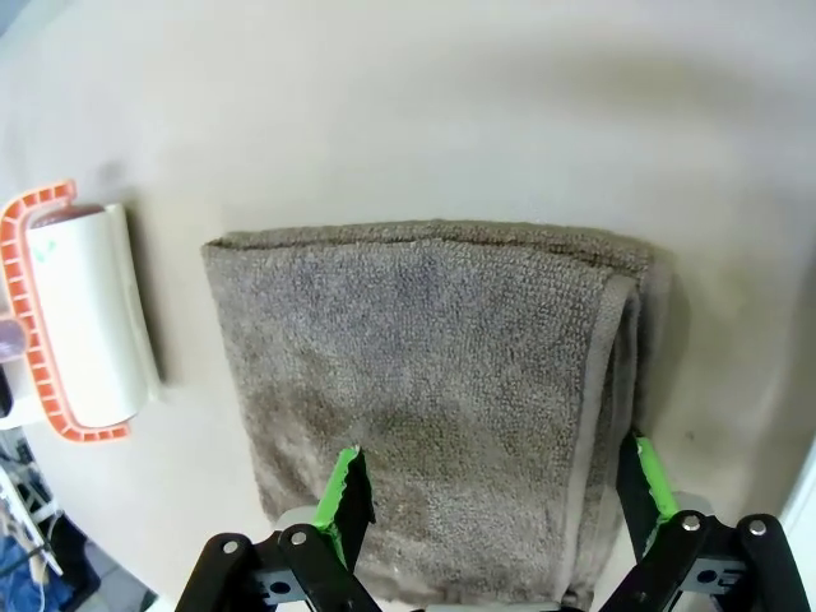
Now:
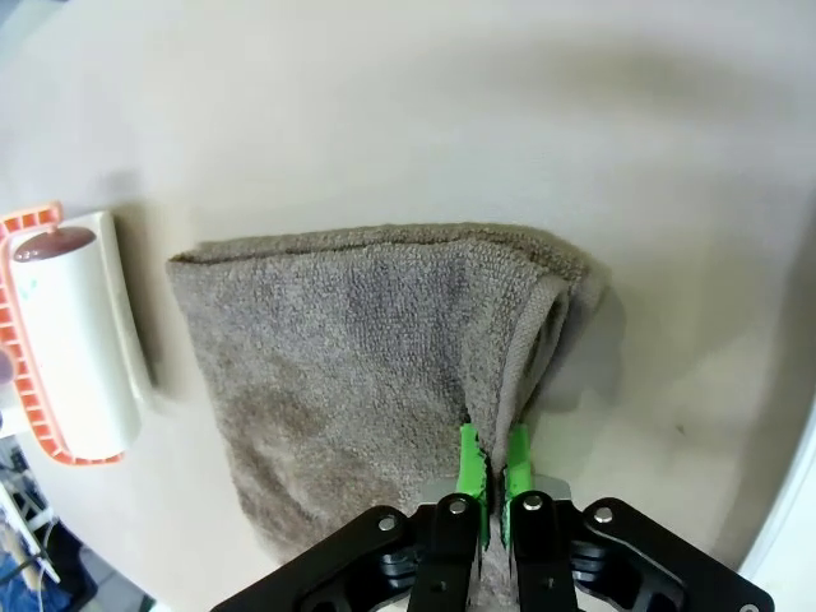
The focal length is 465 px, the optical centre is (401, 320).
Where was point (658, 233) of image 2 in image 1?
[675, 234]
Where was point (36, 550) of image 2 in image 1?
[39, 542]
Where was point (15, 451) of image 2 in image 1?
[21, 443]
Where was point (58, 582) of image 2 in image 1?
[60, 574]
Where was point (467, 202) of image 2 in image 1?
[480, 198]
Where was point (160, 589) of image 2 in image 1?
[161, 583]
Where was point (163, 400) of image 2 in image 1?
[171, 393]
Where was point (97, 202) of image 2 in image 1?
[107, 194]
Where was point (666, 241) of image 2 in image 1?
[683, 242]
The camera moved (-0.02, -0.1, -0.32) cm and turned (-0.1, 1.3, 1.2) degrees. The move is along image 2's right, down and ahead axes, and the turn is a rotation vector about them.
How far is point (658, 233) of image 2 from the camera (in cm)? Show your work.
In image 1: (675, 234)
Lens distortion: too large to triangulate
Depth ≈ 11.4 cm
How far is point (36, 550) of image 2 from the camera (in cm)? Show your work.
In image 1: (39, 542)
Lens distortion: too large to triangulate
Depth ≈ 142.9 cm
